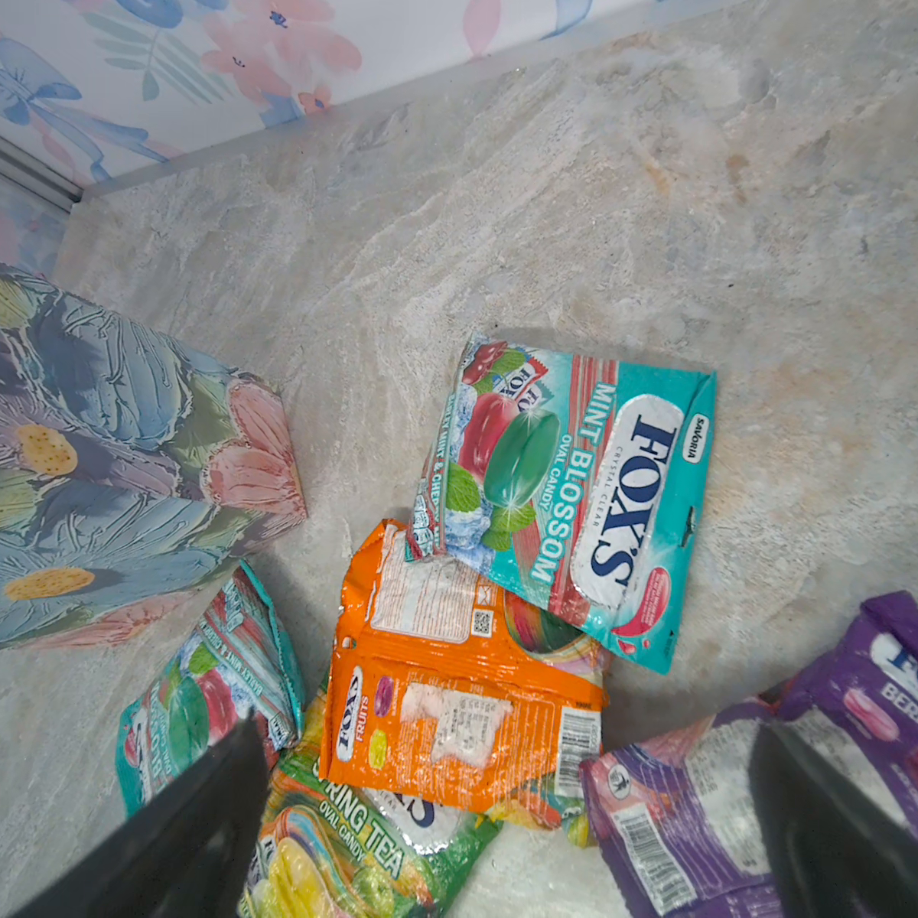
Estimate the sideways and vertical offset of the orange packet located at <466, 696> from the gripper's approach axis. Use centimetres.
2 to the left, 12 down
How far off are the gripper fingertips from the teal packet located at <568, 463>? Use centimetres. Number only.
17
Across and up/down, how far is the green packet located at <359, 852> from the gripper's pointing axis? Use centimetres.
7 to the left, 19 down
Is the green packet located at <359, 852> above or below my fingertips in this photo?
below
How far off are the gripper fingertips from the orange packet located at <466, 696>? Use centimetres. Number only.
16
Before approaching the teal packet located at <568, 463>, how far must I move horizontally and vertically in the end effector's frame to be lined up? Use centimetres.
3 to the right, 3 down
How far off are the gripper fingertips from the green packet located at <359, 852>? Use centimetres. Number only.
22
